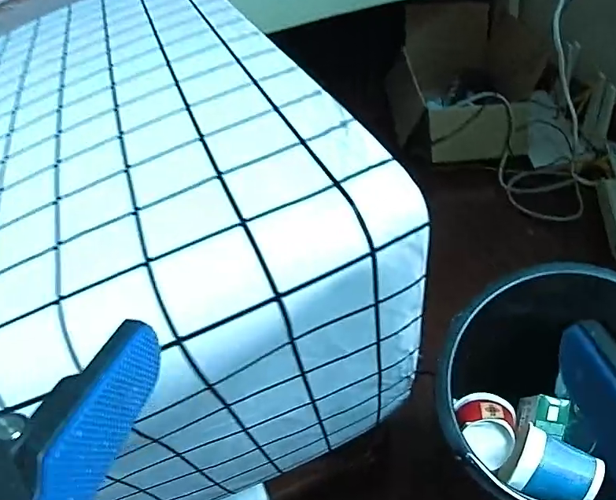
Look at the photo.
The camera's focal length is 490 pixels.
Q1. Is the bin at [452, 360] at less than 7 inches from the camera? (yes/no)
A1. No.

Q2. Determine the distance from the surface at [55, 271] to the bin at [452, 360]. Say it as you would aloud.
A2. Eleven inches.

Q3. Given the surface at [56, 307] and the surface at [201, 6], return the one farther from the camera.
A3. The surface at [201, 6].

Q4. depth from camera for the surface at [526, 149]
Say it as you would aloud.
A4. Thirty-two inches.

Q5. does the surface at [468, 0] sit further than 80 inches away from the lens
(yes/no)
A5. No.

Q6. Please determine how far apart the surface at [468, 0] and the surface at [201, 6] are. Say it as you would aloud.
A6. Twenty-nine inches.

Q7. Range to the surface at [366, 181]? Say it as you would aloud.
A7. Eight inches.

Q8. Determine whether the surface at [55, 271] or the surface at [393, 325] is closer to the camera.
A8. The surface at [55, 271].

